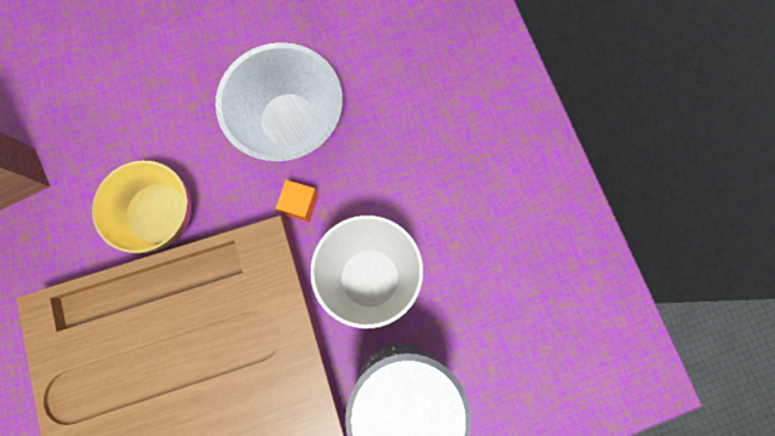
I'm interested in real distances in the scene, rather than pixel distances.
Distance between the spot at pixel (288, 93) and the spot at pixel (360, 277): 173 millimeters
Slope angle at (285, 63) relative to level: 62°
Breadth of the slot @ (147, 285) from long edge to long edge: 26 millimeters
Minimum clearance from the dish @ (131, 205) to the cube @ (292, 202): 69 millimeters
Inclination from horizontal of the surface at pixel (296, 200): 0°
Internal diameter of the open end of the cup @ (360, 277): 72 millimeters
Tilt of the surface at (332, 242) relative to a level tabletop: 84°
